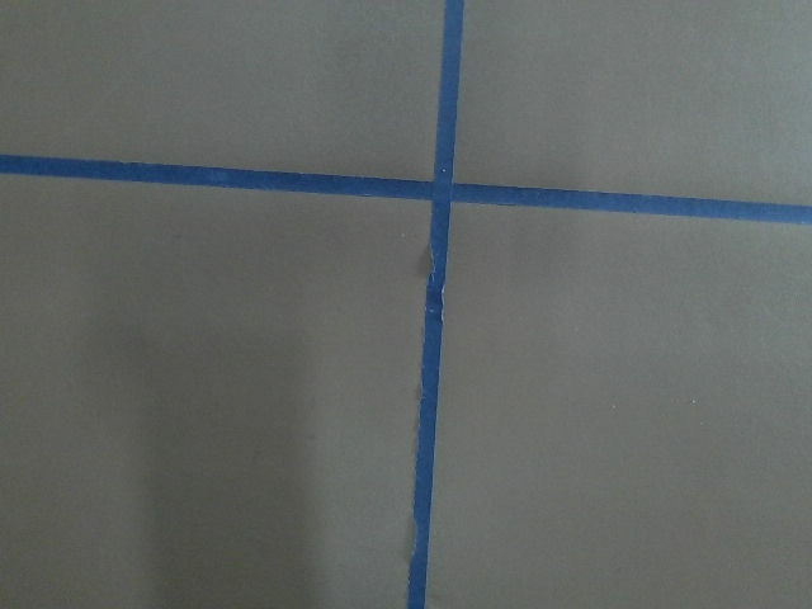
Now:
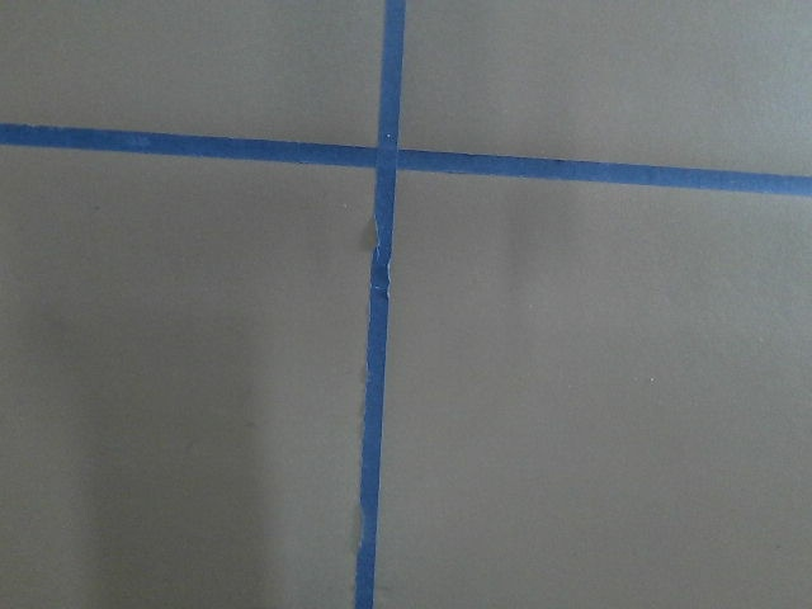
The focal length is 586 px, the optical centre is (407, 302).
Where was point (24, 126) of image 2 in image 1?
[117, 162]
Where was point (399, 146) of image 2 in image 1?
[453, 180]
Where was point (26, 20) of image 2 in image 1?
[121, 69]
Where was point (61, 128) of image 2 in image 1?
[149, 165]
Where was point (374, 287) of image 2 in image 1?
[429, 310]
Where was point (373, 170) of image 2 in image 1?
[430, 202]
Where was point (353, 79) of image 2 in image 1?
[412, 119]
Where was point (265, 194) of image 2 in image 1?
[330, 224]
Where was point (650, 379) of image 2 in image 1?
[691, 401]
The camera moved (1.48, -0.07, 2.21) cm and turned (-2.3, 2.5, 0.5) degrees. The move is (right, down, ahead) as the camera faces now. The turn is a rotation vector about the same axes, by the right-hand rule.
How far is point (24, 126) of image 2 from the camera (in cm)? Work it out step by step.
In image 1: (117, 162)
Lens distortion: small
Corrected for the turn = (117, 162) rotated by (2.3, -2.5, -0.5) degrees = (80, 136)
Parallax in x = 80 - 24 = 56 px
Pixels from centre = 80 - 407 = -327 px
Depth = (focal length * move right - pixels from centre * move ahead) / parallax = (586 * 1.48 - (-327) * 2.21) / 56 = (867.28 - (-722.67)) / 56 = 1589.95 / 56 = 28.4 cm
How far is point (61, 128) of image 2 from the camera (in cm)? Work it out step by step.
In image 1: (149, 165)
Lens distortion: small
Corrected for the turn = (149, 165) rotated by (2.3, -2.5, -0.5) degrees = (114, 139)
Parallax in x = 114 - 61 = 53 px
Pixels from centre = 114 - 407 = -293 px
Depth = (focal length * move right - pixels from centre * move ahead) / parallax = (586 * 1.48 - (-293) * 2.21) / 53 = (867.28 - (-647.53)) / 53 = 1514.81 / 53 = 28.6 cm
